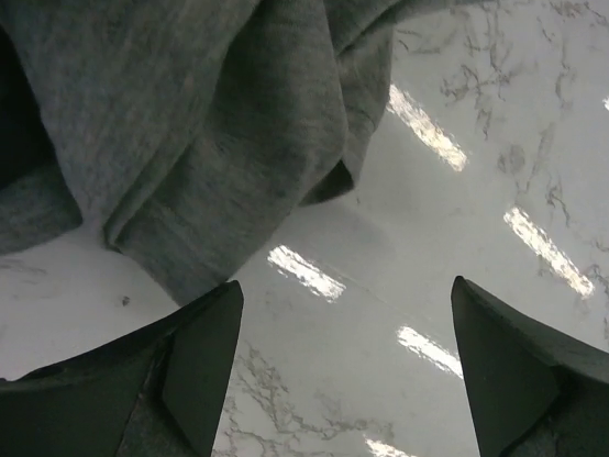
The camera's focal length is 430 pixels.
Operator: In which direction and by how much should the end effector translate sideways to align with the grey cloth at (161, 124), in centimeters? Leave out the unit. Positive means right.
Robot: -4.3
